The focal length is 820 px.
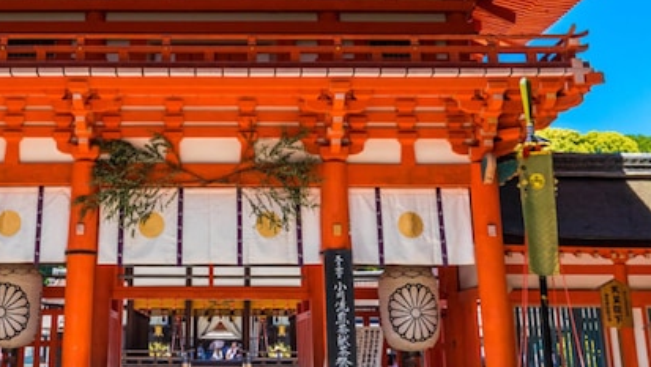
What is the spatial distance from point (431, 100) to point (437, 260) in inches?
81.5

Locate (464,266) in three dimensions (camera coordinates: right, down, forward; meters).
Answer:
(2.02, 1.21, 12.93)

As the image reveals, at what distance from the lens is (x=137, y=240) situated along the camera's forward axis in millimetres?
10472

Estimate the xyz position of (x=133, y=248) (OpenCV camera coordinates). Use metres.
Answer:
(-2.48, 0.83, 10.45)

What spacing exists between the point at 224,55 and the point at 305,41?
1.08m

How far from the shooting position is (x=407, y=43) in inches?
443

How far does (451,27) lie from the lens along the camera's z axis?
11500mm

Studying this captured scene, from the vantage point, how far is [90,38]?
32.5ft

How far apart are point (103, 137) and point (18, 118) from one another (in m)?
1.18

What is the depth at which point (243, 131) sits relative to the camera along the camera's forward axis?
10741 millimetres

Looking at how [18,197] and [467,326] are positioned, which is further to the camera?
[467,326]

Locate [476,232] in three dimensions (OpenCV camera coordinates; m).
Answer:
(1.91, 0.60, 11.16)

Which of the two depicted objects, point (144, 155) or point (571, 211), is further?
point (571, 211)

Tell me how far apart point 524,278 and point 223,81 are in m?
5.11

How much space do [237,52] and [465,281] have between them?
16.3 ft

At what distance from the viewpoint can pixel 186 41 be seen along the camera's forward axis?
10412 millimetres

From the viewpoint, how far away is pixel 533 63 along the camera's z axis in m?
10.4

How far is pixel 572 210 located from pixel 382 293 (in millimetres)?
3073

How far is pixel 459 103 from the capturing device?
1084 cm

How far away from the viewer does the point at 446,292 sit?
13296 millimetres

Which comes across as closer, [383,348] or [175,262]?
[175,262]
